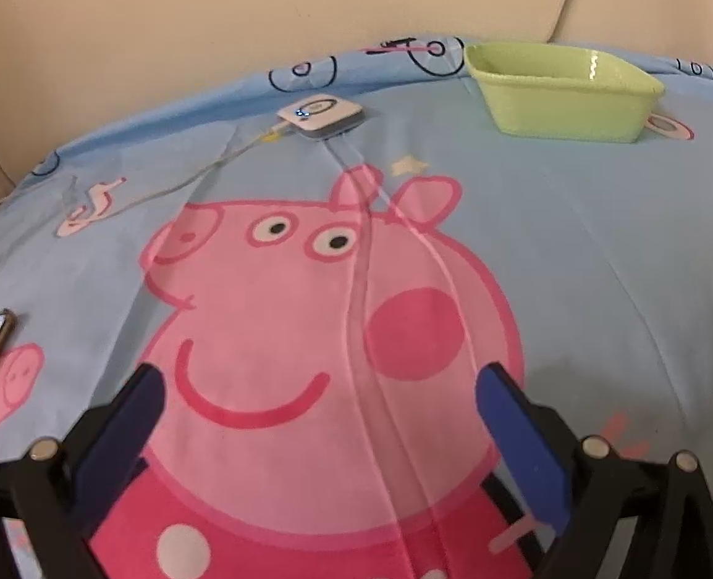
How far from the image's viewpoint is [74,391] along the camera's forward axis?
15.7 cm

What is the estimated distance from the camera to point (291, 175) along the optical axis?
0.894ft

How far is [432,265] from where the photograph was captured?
184 millimetres

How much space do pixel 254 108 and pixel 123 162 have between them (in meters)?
0.180

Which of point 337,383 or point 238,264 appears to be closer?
point 337,383

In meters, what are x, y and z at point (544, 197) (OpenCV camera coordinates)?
(0.115, -0.054, 0.208)

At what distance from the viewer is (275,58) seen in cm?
39.5

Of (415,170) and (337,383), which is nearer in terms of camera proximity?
(337,383)

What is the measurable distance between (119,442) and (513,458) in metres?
0.098

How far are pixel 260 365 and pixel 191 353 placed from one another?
3.8 cm

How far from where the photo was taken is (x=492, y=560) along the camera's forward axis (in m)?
0.091

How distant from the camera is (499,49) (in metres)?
0.335

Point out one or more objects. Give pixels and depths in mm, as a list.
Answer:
- light green plastic basin [559, 105]: 232 mm
- blue cartoon-pig sheet [592, 247]: 172 mm

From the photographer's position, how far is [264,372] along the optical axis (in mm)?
156

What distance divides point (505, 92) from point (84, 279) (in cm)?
34.0

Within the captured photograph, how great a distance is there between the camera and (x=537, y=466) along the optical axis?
74 mm

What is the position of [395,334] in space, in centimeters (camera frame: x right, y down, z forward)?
(1.6, 1.9, 15.9)

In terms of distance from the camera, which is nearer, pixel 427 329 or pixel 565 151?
pixel 427 329
